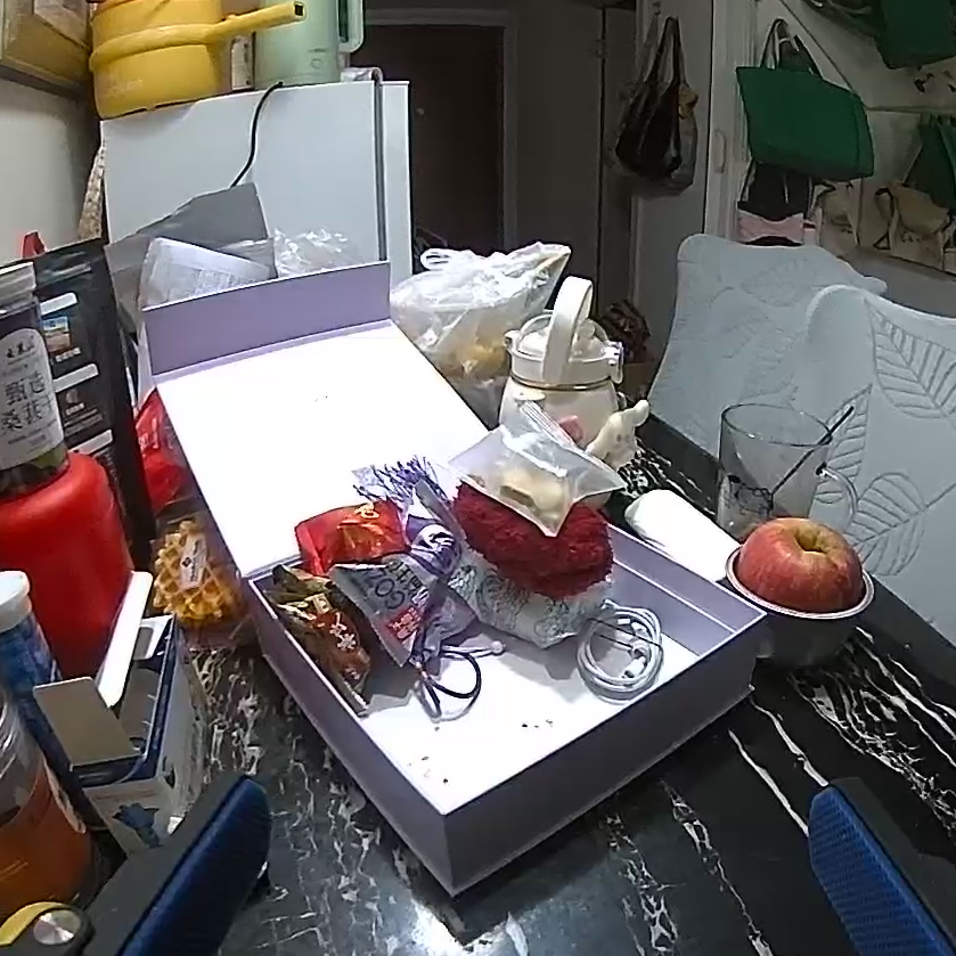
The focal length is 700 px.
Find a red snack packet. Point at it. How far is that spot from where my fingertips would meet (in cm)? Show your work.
Where the fingertips would meet: pixel (530, 762), depth ≈ 13.1 cm
Red snack packet: pixel (361, 532), depth ≈ 40.5 cm
Forward = object depth - fingertip depth = 40.5 - 13.1 = 27.4 cm
Right of the fingertips ≈ -10.0 cm
Down from the fingertips ≈ -6.3 cm
Total distance = sqrt(forward^2 + right^2 + down^2) = sqrt(27.4^2 + (-10.0)^2 + (-6.3)^2) = 29.8 cm
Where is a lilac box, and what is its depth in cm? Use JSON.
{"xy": [292, 383], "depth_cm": 50.7}
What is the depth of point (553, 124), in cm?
301.7
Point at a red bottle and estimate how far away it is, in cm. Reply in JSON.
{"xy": [57, 532], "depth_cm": 30.0}
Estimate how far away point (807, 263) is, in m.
0.906
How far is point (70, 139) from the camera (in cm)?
80.4
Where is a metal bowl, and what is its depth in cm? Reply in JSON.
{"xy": [798, 639], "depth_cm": 39.5}
